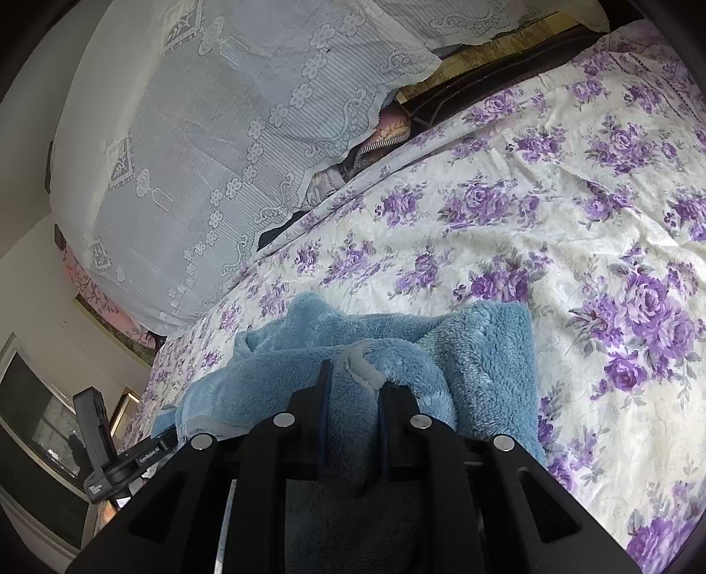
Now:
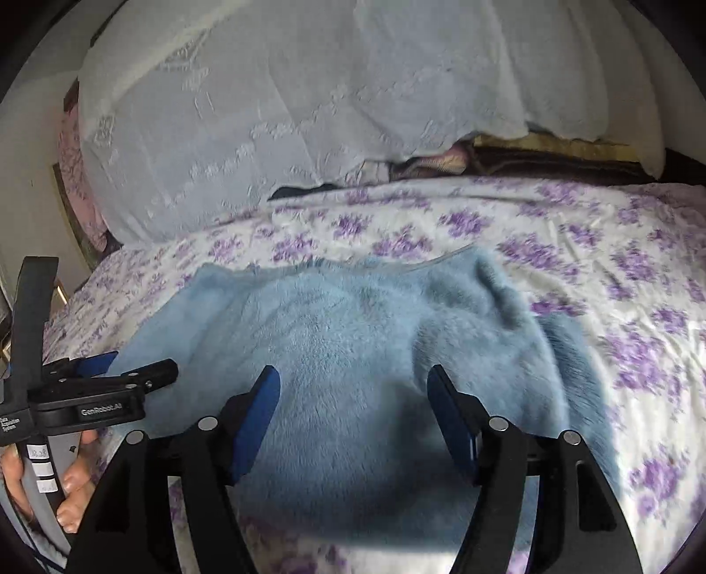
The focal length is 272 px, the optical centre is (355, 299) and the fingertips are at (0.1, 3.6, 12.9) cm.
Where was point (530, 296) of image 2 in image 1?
[471, 272]
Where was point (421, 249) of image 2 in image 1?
[368, 254]
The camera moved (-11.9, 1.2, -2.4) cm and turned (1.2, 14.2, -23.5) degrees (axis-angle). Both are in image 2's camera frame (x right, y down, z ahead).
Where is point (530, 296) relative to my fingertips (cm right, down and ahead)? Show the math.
Same point in image 1: (471, 272)
Lens distortion: too large to triangulate
Depth by eye ≈ 20.1 cm
Right of the camera ≈ 15.2 cm
Down from the camera ≈ -0.3 cm
From the fingertips = (right, down, depth) - fingertips = (15.2, -0.3, 20.1) - (0.1, 3.6, 12.9) = (15.1, -3.9, 7.2) cm
Between the fingers? no
